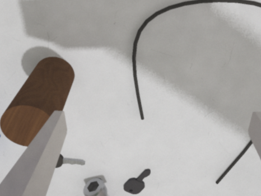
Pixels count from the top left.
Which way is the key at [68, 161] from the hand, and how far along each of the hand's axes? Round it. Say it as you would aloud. Left nine centimetres, down thirteen centimetres and forward nine centimetres
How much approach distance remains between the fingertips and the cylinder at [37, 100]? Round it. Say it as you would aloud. Three centimetres
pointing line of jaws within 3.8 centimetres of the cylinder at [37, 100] No
